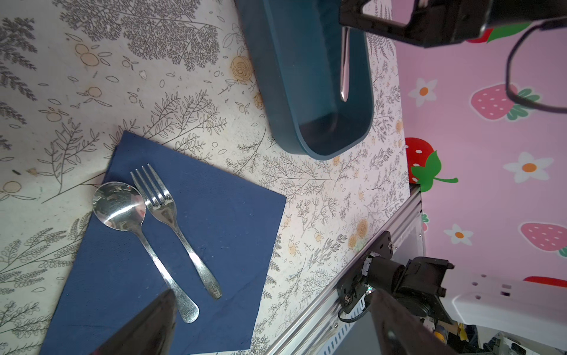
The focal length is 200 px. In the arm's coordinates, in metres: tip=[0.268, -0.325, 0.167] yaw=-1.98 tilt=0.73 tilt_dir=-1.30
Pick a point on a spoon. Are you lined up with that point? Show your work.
Spoon: pixel (120, 206)
Going straight down, the gripper lands at: (192, 231)
Offset right in the image ≈ -0.062 m
Offset up in the image ≈ 0.033 m
Image right, in the arm's axes = (cos(yaw), sin(yaw)) = (cos(-1.98), sin(-1.98)) = (-0.398, -0.917)
Image up, in the arm's axes = (-sin(yaw), cos(yaw)) = (0.917, -0.398)
Move = offset right · image right + offset up · image up = -0.062 · (-0.398, -0.917) + 0.033 · (0.917, -0.398) = (0.055, 0.044) m
Goal = tip + move = (0.268, -0.325) + (0.055, 0.044) = (0.323, -0.281) m
Distance to move = √(0.055² + 0.044²) = 0.070 m
Lined up (within 0.02 m)? 0.070 ≥ 0.02, so no
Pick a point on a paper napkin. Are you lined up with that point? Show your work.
Paper napkin: pixel (215, 221)
Going straight down, the gripper lands at: (192, 231)
Offset right in the image ≈ 0.025 m
Offset up in the image ≈ 0.008 m
Image right, in the arm's axes = (cos(yaw), sin(yaw)) = (cos(-1.98), sin(-1.98)) = (-0.398, -0.917)
Image up, in the arm's axes = (-sin(yaw), cos(yaw)) = (0.917, -0.398)
Move = offset right · image right + offset up · image up = 0.025 · (-0.398, -0.917) + 0.008 · (0.917, -0.398) = (-0.003, -0.026) m
Goal = tip + move = (0.268, -0.325) + (-0.003, -0.026) = (0.265, -0.351) m
Distance to move = √((-0.003)² + (-0.026)²) = 0.026 m
Lined up (within 0.02 m)? 0.026 ≥ 0.02, so no
